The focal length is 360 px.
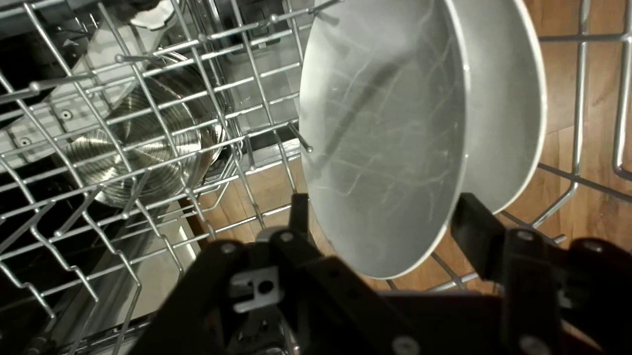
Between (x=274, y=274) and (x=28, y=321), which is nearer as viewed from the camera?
(x=274, y=274)

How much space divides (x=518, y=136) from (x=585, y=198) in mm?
1300

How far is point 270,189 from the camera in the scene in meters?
0.991

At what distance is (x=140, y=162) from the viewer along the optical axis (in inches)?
19.57

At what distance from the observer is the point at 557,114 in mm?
1073

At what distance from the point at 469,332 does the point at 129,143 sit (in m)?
0.503

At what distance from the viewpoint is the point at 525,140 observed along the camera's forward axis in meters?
0.169

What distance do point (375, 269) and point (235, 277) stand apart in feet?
0.397

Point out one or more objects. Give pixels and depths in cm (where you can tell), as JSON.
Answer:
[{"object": "dishwasher plate", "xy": [385, 143]}, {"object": "rack", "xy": [582, 39], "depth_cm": 22.7}]

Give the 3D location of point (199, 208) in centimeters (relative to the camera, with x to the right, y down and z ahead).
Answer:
(-10.7, 2.7, 32.5)

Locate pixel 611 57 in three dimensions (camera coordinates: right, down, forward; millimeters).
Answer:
(841, -348, 1041)

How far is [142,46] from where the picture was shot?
0.995 feet

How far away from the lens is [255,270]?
113 mm

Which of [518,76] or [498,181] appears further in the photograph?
[498,181]

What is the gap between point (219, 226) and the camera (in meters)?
1.002

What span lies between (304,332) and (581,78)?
24.9cm

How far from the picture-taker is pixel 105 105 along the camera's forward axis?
0.313m
